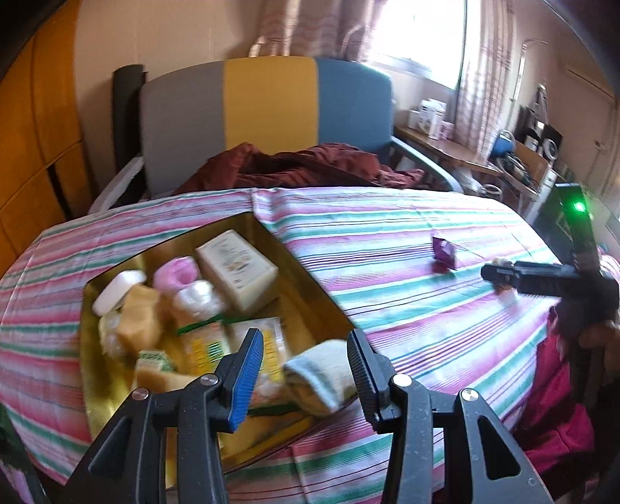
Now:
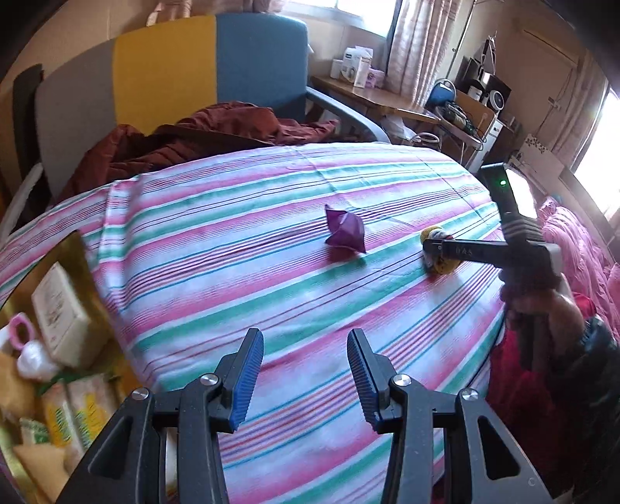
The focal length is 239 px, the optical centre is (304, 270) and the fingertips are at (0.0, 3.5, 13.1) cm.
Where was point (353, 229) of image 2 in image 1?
[450, 252]
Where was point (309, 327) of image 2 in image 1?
[427, 308]
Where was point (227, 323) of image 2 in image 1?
[374, 297]
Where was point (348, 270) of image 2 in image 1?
[445, 278]
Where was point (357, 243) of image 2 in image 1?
[451, 262]
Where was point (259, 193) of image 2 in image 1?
[381, 220]
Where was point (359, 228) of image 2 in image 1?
[453, 253]
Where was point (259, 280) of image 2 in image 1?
[392, 275]
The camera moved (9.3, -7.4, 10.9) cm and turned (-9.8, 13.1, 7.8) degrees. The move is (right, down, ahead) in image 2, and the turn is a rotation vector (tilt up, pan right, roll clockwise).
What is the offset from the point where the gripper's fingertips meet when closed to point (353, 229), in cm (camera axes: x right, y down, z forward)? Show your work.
Same point in image 1: (450, 252)
Lens distortion: too large to triangulate
Depth ≈ 27.1 cm
Right of the camera ≈ 5.7 cm
Down from the camera ≈ -4.8 cm
From the fingertips = (right, down, depth) - fingertips = (5.7, -4.8, 27.1) - (0.0, 3.5, 13.1) = (5.7, -8.3, 14.0) cm
If I closed now, would that point be between the fingertips? no
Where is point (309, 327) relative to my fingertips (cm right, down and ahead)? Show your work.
Same point in image 1: (427, 308)
Lens distortion: large, but it mostly cancels out here
Corrected for the turn = (427, 308) rotated by (9.8, -13.1, -7.8) degrees = (365, 253)
Parallax in y = 253 - 327 = -74 px
Pixels from centre = 253 - 270 = -17 px
Depth = (focal length · move down - pixels from centre · move ahead) / parallax = (239 · (-7.4) - (-17) · 10.9) / (-74) = (-1768.6 - (-185.3)) / (-74) = -1583.3 / (-74) = 21.4 cm
Right of the camera = (x - centre x) · depth / focal length = (309 - 304) · 21.4 / 239 = 0.4 cm
Down from the camera = (y - centre y) · depth / focal length = (327 - 270) · 21.4 / 239 = 5.1 cm
From the fingertips = (right, down, depth) - fingertips = (0.4, 5.1, 21.4) - (0.0, 3.5, 13.1) = (0.4, 1.6, 8.3) cm
If I closed now, would that point be between the fingertips? no
